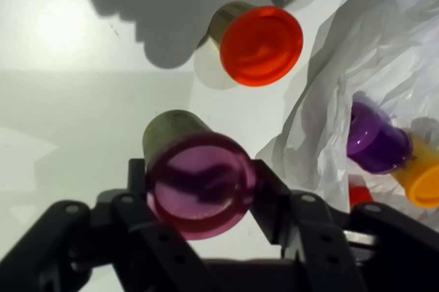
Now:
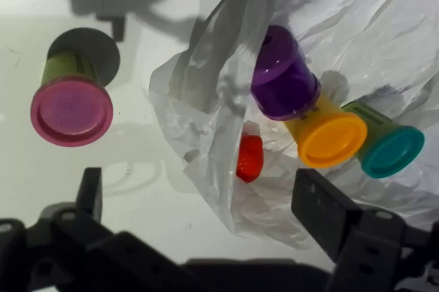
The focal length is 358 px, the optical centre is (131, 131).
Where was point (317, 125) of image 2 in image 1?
[418, 173]
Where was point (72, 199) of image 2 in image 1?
[207, 263]
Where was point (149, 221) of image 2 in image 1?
hidden
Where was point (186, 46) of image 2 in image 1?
[279, 131]
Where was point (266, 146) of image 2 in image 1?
[373, 190]
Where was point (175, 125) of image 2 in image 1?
hidden
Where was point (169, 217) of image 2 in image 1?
hidden
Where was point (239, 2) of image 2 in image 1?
[319, 97]
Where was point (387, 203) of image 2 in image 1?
out of view
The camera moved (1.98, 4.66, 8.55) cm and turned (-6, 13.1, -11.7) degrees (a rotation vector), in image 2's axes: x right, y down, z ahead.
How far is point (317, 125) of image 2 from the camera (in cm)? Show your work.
Match in image 1: (418, 173)
Lens distortion: small
With the camera's turn undone = (418, 173) rotated by (6, -13.1, 11.7) degrees = (292, 174)
Shift in y = 174 − 125 = 49 px
Pixels from centre = 174 − 131 = 43 px
Depth = (focal length × move down − pixels from centre × move ahead) / shift = (358 × 4.66 − 43 × 8.55) / 49 = (1668.28 − 367.65) / 49 = 1300.63 / 49 = 26.5 cm
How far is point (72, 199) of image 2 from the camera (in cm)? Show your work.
Match in image 1: (207, 263)
Lens distortion: small
With the camera's turn undone = (207, 263) rotated by (6, -13.1, 11.7) degrees = (100, 224)
Shift in x = 100 − 72 = 28 px
Pixels from centre = 100 − 131 = -31 px
Depth = (focal length × move right − pixels from centre × move ahead) / shift = (358 × 1.98 − (-31) × 8.55) / 28 = (708.84 − (-265.05)) / 28 = 973.89 / 28 = 34.8 cm
